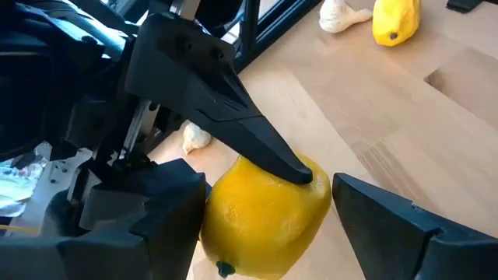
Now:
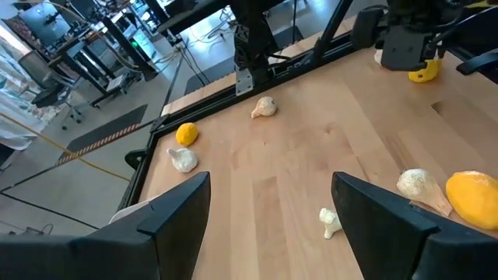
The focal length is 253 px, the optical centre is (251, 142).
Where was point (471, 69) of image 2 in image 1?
[472, 1]
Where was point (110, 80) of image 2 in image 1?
hidden
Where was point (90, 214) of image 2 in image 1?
hidden
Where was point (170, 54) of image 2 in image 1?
hidden
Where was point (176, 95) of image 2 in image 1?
hidden
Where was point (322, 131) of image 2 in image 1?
hidden
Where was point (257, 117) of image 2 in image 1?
[195, 150]
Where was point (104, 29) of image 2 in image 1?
hidden
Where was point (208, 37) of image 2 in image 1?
hidden
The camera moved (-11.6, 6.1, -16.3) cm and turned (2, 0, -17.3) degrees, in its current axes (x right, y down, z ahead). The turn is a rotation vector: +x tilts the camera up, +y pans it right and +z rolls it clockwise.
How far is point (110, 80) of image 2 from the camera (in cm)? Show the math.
Same point in image 1: hidden, so can't triangulate
Depth ≈ 453.0 cm
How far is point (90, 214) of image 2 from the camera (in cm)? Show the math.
Same point in image 1: hidden, so can't triangulate
Depth ≈ 234.5 cm
